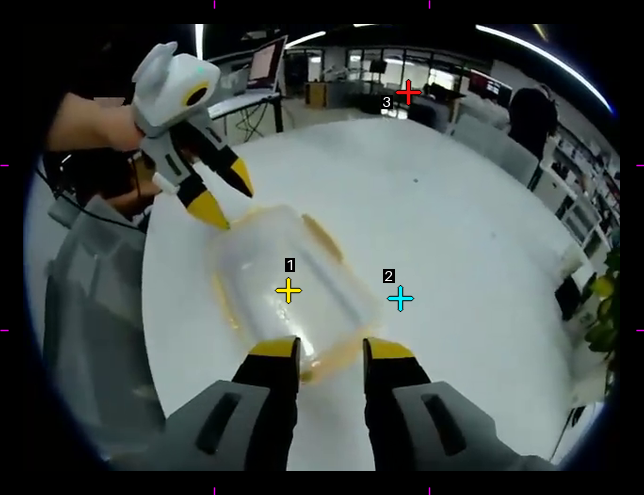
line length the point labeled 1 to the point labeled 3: 5.642 meters
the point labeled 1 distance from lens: 0.232 meters
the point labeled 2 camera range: 0.219 meters
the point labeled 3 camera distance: 3.535 meters
